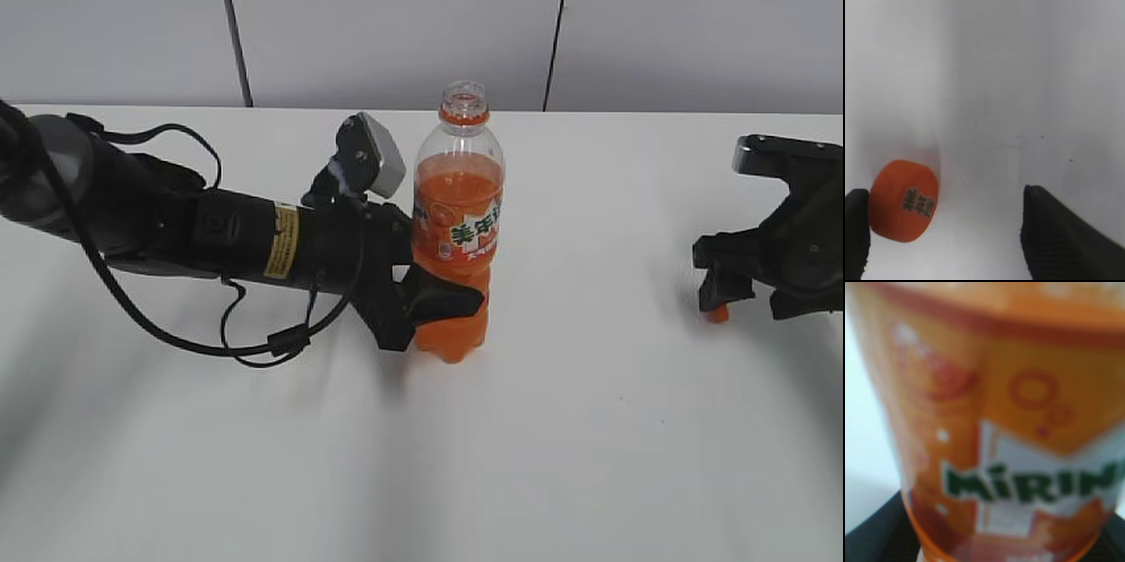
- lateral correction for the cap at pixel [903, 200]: left
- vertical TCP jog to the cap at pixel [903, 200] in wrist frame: 10 millimeters up
